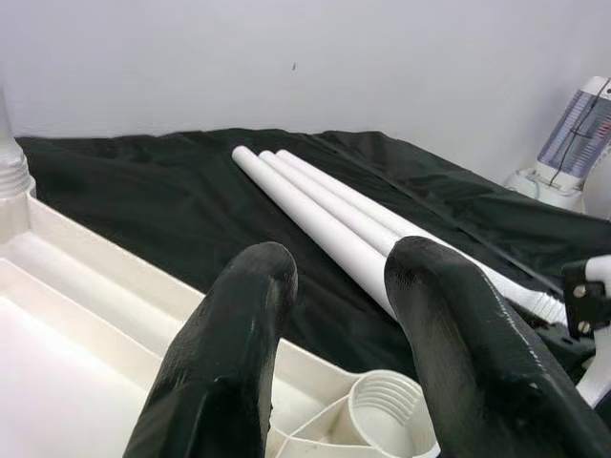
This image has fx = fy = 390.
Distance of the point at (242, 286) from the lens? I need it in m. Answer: The depth is 0.073 metres.
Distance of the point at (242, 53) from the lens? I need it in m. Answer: The depth is 0.524 metres.
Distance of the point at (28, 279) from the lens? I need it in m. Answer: The depth is 0.244 metres.
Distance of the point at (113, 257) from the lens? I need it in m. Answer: The depth is 0.284 metres.
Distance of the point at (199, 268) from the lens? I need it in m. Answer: The depth is 0.353 metres.
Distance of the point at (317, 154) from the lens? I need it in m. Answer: The depth is 0.710 metres.
